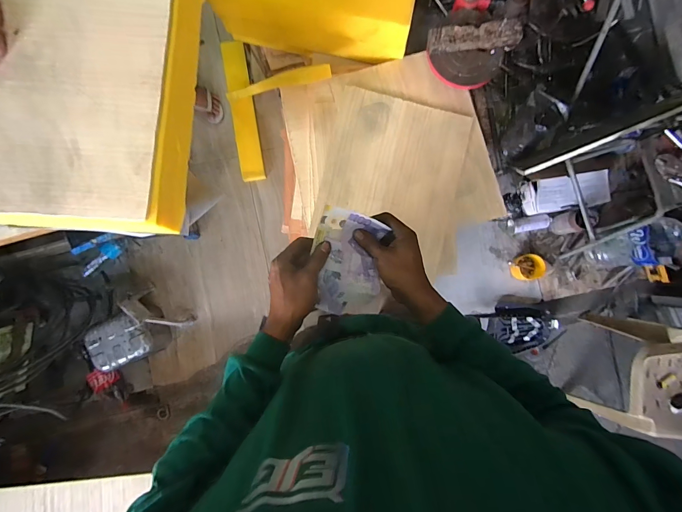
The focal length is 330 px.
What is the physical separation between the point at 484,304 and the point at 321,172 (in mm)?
1002

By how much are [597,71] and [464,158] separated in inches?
35.45

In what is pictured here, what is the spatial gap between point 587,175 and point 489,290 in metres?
0.644

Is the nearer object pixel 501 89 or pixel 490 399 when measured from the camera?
pixel 490 399

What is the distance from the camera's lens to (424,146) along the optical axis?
1164 millimetres

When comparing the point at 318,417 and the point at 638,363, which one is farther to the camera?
the point at 638,363

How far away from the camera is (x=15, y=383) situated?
4.154 feet

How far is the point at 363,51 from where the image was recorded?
3.835 feet

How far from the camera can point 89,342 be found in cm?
140.3

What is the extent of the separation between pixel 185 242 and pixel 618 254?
1930 millimetres

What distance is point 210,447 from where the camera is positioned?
1.222 feet

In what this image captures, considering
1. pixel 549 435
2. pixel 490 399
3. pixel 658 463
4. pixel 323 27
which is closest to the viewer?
pixel 658 463

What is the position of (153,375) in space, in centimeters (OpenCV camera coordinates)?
(-87.8, 56.1, 158.7)

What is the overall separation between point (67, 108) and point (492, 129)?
5.261 feet

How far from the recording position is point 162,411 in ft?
5.459

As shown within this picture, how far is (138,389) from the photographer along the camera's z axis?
1.586 m

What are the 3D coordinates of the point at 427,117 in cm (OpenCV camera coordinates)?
(30.2, -48.5, 116.6)

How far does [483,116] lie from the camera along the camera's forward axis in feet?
5.260

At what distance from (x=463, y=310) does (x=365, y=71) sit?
3.617ft

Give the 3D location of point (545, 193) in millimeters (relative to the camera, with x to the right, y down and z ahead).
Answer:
(912, -279, 1464)

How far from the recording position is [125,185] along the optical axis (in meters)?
0.688

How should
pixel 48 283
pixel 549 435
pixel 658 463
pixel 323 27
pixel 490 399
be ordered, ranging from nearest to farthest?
pixel 658 463 < pixel 549 435 < pixel 490 399 < pixel 323 27 < pixel 48 283

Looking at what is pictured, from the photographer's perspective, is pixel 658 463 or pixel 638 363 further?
pixel 638 363
